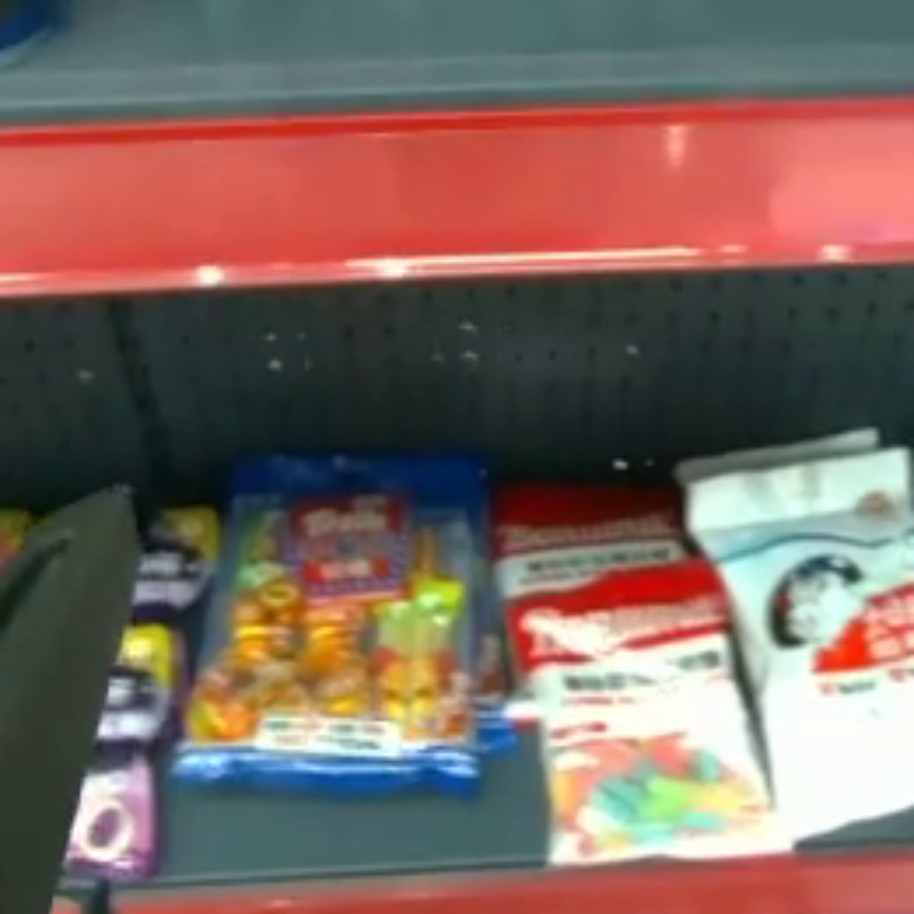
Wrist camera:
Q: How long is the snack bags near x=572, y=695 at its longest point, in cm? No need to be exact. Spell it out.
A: Sixteen centimetres.
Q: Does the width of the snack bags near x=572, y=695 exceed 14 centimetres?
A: No.
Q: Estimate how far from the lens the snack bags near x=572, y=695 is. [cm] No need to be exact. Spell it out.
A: Sixty-two centimetres.
